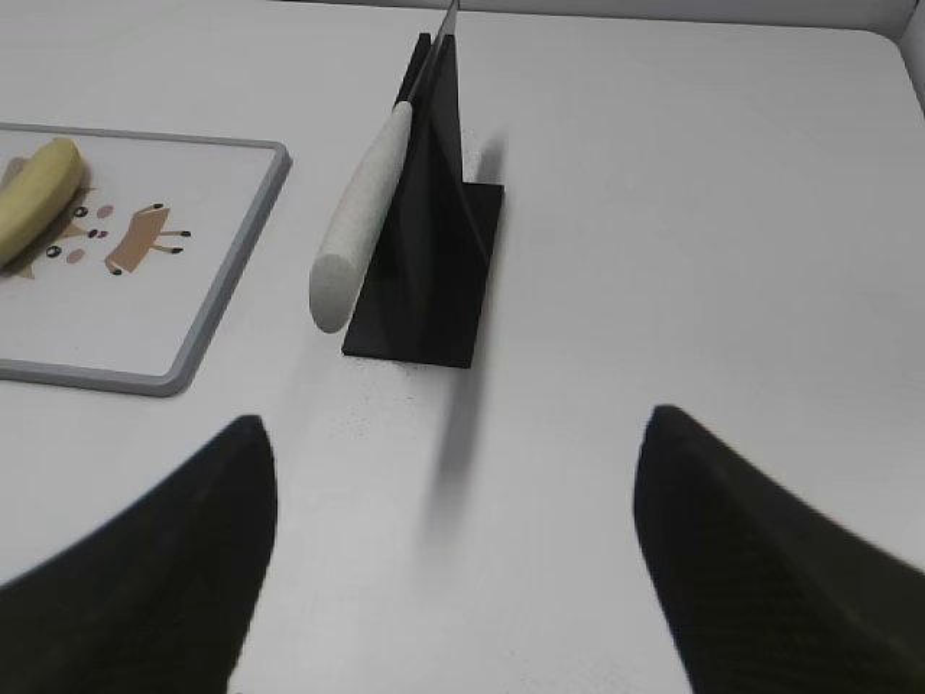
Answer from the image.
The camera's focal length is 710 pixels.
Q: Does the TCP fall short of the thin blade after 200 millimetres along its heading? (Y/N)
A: Y.
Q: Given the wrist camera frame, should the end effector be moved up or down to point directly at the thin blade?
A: up
